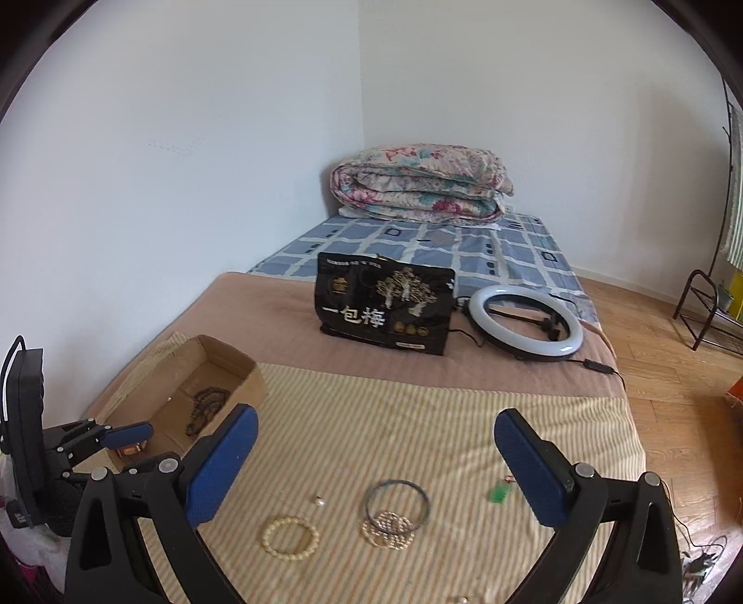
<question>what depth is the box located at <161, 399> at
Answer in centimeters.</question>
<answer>37.5 centimeters, roughly.</answer>
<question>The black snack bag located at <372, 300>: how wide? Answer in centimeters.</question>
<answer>I'd say 14.8 centimeters.</answer>
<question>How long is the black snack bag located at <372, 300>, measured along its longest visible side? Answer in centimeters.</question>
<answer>23.7 centimeters.</answer>
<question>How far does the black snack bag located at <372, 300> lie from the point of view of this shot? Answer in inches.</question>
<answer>It's 18.8 inches away.</answer>
